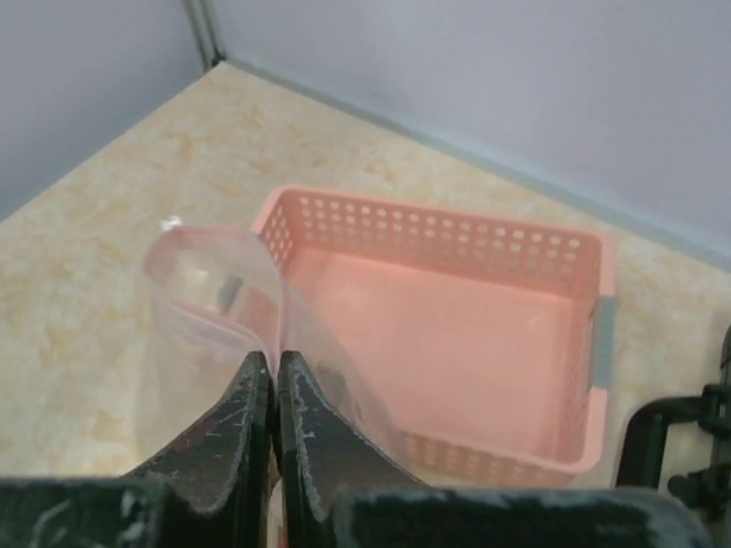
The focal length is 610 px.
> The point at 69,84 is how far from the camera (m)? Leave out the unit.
0.736
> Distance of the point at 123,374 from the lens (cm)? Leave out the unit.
54.1
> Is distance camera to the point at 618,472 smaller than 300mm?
no
